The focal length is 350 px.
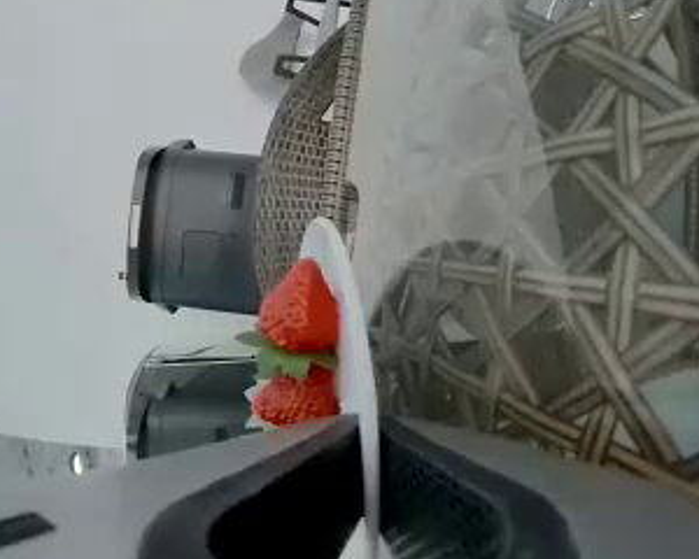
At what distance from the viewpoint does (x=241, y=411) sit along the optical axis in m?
1.200

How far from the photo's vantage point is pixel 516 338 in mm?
99

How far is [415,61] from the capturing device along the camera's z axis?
0.506 feet

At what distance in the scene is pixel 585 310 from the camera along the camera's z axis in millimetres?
78

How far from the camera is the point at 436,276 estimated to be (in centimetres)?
13.6

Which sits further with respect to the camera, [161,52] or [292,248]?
[161,52]

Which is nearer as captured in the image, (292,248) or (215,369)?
(292,248)

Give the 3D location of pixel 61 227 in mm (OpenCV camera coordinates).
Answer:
(-1379, -215, 1430)

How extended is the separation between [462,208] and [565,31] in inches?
2.72

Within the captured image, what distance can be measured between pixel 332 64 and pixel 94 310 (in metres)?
1.679

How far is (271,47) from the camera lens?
1499mm

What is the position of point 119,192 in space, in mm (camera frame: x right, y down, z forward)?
(-1103, -392, 1501)

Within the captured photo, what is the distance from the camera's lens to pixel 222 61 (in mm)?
1547

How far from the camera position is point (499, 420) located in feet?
0.335

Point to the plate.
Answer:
[357, 373]

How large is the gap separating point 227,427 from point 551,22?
130.7cm

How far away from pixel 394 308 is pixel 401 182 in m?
0.060

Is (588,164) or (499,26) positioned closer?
(588,164)
